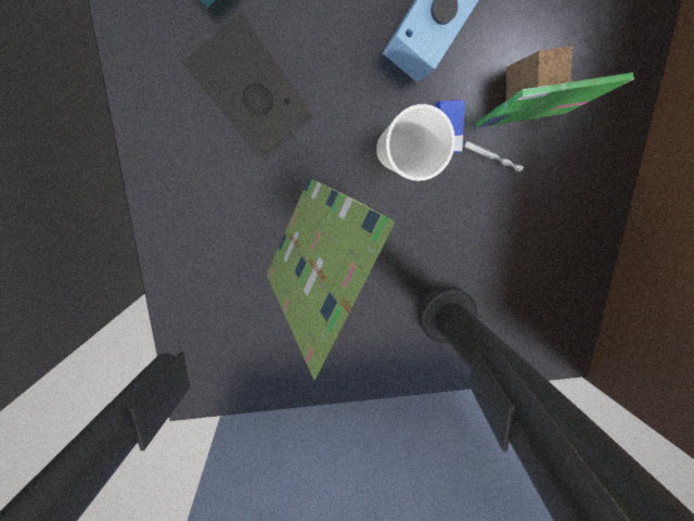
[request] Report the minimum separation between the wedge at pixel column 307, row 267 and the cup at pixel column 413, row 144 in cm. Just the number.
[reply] 5.0
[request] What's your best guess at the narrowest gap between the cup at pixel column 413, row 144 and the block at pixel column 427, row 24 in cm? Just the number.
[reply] 5.0
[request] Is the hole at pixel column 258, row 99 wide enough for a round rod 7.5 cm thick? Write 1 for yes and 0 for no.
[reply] 0
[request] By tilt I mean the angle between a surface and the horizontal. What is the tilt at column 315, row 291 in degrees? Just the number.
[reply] 73
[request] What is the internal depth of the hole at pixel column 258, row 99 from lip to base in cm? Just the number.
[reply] 0.7
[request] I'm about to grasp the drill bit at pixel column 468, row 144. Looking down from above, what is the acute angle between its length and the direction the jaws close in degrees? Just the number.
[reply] 22
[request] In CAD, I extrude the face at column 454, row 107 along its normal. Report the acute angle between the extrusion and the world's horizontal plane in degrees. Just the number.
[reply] 90
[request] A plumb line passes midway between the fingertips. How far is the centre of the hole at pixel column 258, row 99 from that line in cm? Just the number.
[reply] 15.0
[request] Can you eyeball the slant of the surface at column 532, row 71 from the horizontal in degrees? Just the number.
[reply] 89
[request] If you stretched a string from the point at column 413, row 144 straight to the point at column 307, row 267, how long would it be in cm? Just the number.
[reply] 22.2
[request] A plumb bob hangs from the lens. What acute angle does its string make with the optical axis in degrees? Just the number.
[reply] 18
